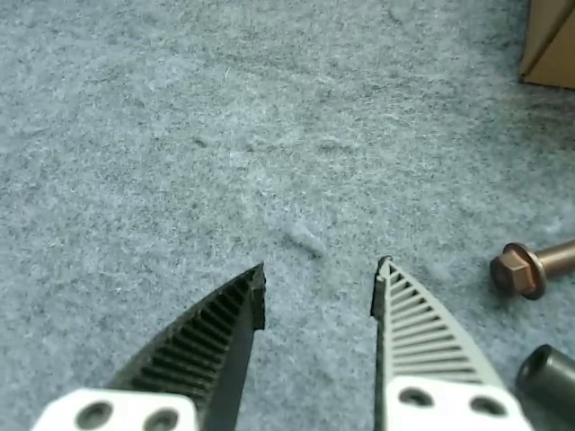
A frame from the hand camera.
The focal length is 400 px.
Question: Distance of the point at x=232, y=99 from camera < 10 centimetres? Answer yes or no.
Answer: No

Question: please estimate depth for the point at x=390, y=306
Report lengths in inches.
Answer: The point at x=390, y=306 sits about 4.1 inches away.

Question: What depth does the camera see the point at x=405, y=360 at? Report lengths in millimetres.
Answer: Around 87 millimetres.

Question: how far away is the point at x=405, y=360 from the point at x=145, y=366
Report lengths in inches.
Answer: Roughly 2.2 inches in a straight line.

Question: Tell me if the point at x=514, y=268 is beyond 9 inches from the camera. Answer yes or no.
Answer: No

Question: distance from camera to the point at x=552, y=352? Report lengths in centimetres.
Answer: That's 12.8 centimetres.

